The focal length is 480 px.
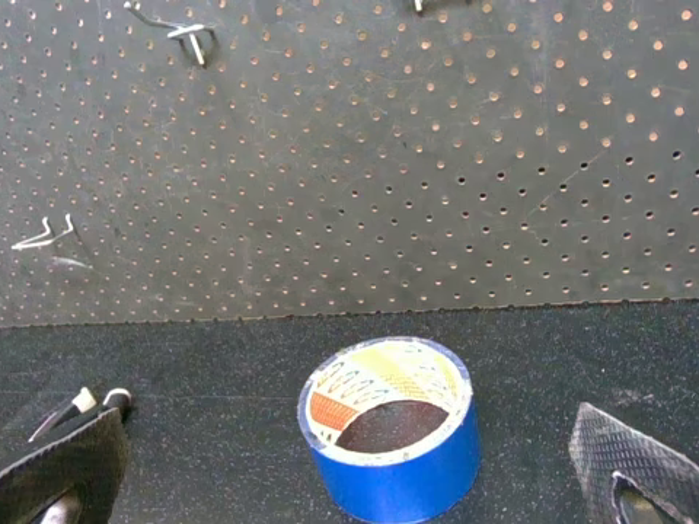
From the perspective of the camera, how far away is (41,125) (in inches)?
15.62

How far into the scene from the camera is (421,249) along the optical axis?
14.13 inches

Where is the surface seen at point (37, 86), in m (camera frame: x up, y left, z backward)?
(0.141, 0.251, -0.381)

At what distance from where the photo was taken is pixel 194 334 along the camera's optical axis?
430 mm

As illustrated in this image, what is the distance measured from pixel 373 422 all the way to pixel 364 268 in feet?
0.417

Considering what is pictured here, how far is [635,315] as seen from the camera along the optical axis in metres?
0.324

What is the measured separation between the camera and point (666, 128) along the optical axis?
0.284 m

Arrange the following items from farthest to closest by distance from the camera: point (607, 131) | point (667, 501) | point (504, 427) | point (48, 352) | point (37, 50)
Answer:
point (48, 352)
point (37, 50)
point (607, 131)
point (504, 427)
point (667, 501)

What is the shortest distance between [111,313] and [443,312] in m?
0.327

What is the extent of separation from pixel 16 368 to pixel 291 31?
0.398m

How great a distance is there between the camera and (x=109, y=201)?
414mm

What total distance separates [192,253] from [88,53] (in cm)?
17.2

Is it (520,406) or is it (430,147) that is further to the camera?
(430,147)

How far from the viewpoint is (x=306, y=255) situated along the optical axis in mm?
387

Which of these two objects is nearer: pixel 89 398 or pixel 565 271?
pixel 565 271

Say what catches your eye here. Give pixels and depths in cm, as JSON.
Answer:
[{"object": "pegboard", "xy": [471, 173], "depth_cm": 32.5}, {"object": "tape roll", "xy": [388, 428], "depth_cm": 28.9}]

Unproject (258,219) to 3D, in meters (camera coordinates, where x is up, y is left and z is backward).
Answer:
(0.034, 0.073, -0.384)

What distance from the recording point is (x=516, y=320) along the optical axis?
34.8cm
